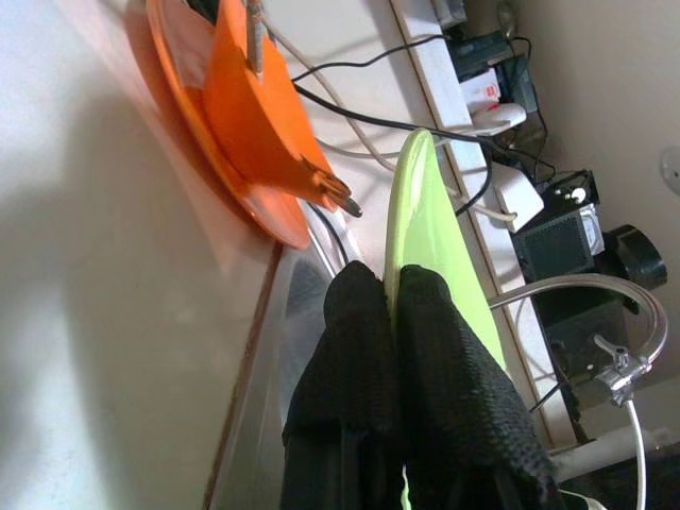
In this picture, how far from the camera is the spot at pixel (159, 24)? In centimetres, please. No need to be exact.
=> 26 centimetres
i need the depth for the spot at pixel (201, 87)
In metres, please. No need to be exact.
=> 0.29 metres
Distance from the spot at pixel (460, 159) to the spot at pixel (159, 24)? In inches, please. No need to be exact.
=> 15 inches
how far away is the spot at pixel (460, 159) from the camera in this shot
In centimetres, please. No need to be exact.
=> 55 centimetres
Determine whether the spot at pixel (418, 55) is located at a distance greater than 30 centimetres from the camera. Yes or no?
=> yes
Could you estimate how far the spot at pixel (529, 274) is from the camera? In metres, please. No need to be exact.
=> 0.66 metres
